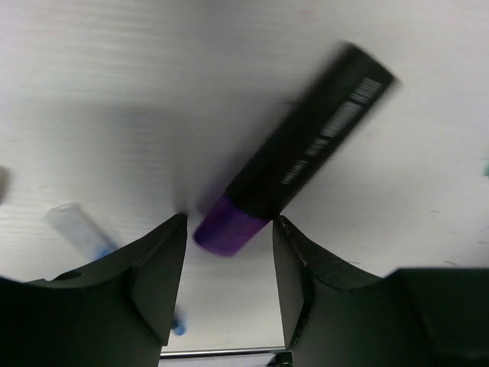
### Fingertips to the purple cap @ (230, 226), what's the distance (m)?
0.017

